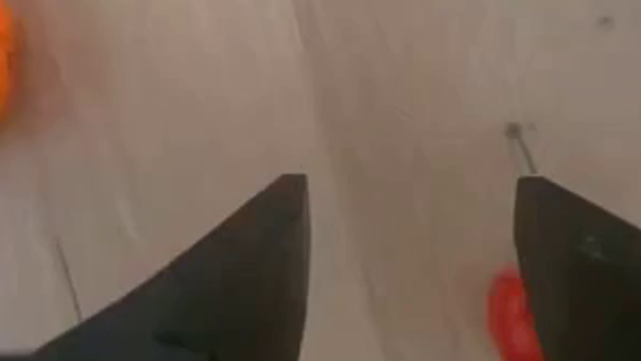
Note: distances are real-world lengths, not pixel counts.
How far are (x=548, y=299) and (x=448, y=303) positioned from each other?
0.219ft

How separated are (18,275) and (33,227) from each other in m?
0.013

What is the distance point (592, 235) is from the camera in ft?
0.287

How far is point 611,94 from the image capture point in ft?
0.530

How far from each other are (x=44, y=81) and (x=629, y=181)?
14.3 cm

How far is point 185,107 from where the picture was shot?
0.172 meters

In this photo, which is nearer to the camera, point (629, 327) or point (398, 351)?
point (629, 327)

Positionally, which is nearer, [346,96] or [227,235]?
[227,235]

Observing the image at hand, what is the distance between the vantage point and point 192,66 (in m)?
0.170

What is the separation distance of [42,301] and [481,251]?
0.108 m

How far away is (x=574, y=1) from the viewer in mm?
159

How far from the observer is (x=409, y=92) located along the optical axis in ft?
0.544

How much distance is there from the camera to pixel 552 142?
16.4cm

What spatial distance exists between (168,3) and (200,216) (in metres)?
0.052

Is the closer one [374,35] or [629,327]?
[629,327]

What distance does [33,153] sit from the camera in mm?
177

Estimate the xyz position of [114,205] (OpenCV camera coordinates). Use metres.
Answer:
(-0.050, 0.006, 0.177)

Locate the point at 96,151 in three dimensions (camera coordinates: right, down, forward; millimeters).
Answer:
(-54, -8, 175)

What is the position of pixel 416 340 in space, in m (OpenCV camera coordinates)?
(0.023, 0.038, 0.174)

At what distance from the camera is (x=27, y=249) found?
0.181m

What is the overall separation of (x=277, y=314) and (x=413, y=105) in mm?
95
